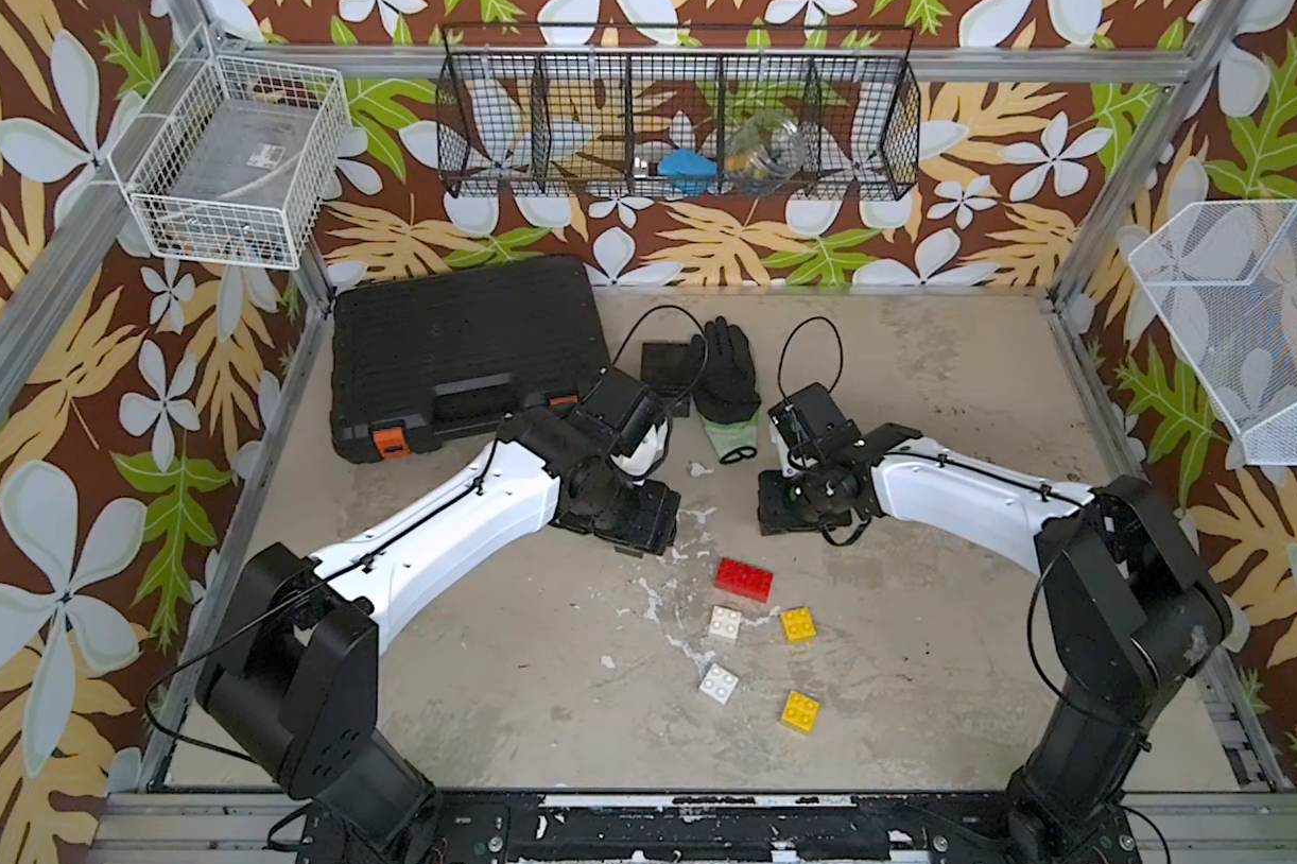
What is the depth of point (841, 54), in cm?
93.8
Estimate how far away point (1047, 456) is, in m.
1.043
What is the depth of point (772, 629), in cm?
89.3
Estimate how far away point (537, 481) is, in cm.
57.0
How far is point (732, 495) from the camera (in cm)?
100.7
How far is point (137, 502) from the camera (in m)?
0.826
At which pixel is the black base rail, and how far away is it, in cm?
(969, 842), 75.5 cm
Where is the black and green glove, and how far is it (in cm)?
(721, 350), 113.2 cm
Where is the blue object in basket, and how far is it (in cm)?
(687, 171), 95.5 cm
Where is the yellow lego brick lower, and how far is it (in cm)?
(802, 713), 82.0 cm
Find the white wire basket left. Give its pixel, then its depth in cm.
(235, 161), 86.9 cm
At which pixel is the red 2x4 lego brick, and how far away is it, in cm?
(739, 579), 91.1 cm
